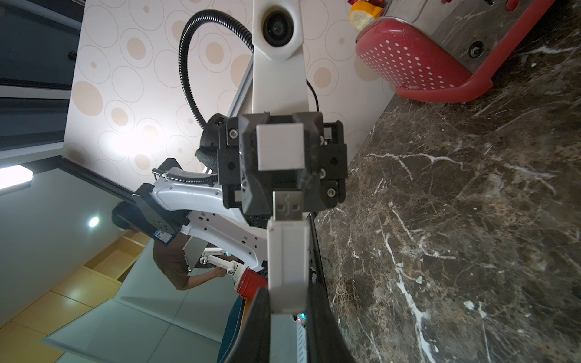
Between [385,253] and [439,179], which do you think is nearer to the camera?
[439,179]

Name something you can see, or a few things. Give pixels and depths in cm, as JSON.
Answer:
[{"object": "white cover", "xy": [279, 146], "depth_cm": 7.8}, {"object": "white usb drive", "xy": [287, 254], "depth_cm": 8.6}]

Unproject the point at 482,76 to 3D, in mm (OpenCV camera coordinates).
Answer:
(275, -138, 289)

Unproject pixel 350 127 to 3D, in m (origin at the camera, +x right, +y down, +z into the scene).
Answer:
(0.213, -0.172, 0.712)

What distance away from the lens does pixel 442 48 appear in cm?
28.8

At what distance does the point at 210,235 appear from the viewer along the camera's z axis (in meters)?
0.421

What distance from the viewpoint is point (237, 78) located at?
0.666 metres

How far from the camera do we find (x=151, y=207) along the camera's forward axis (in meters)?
0.337

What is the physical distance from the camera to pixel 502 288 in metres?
0.195

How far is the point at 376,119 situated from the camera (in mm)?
703

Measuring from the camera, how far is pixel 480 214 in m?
0.242

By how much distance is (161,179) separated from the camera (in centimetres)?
34.1

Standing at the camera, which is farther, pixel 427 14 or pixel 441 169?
pixel 441 169

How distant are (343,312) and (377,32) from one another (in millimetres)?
464

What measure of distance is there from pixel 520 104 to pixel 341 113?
0.472 metres

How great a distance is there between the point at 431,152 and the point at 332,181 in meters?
0.301

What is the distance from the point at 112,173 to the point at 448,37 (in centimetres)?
104.2

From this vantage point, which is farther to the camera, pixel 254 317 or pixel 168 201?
pixel 168 201
